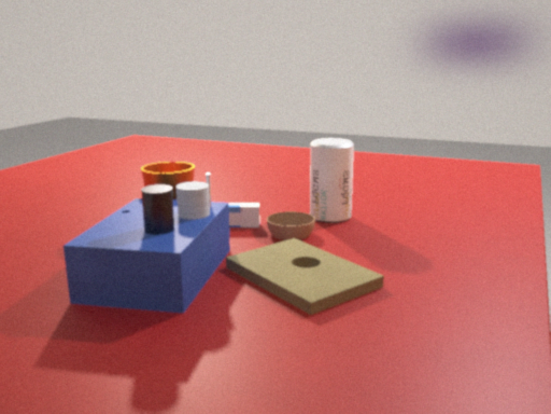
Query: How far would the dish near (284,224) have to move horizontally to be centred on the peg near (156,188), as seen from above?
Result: 233mm.
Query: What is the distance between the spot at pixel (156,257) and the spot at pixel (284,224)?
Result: 309mm.
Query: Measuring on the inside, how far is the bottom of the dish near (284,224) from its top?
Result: 21mm.
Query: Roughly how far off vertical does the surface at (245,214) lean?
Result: 0 degrees.
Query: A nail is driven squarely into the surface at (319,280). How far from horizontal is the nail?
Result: 90 degrees.
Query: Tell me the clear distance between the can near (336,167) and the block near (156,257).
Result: 173mm.
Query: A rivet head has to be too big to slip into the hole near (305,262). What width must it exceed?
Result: 36mm.
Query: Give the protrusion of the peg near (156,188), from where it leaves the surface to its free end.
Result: 48mm.
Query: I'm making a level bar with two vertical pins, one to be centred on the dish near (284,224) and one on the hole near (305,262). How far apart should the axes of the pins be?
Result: 144mm.
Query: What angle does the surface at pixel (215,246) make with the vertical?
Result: 0 degrees.
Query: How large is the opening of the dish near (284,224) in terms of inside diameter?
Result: 68mm.
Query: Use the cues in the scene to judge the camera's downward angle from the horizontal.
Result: 17 degrees.
